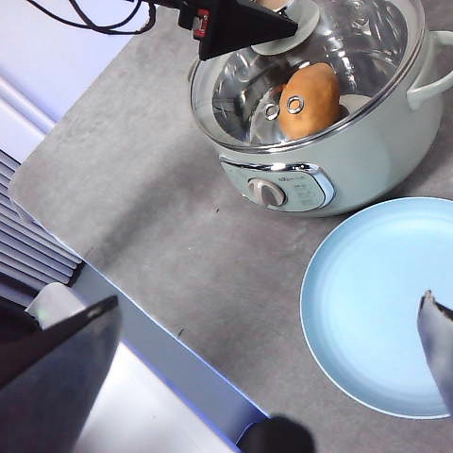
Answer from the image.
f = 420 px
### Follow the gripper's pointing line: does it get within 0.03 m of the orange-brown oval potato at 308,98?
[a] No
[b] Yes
a

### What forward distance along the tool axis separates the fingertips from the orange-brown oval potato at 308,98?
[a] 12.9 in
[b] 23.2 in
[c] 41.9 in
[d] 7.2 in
a

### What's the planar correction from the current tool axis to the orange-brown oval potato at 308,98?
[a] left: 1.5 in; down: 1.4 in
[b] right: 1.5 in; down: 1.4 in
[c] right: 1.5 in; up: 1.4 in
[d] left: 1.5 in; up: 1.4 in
c

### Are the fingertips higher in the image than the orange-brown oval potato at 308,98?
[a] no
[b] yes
a

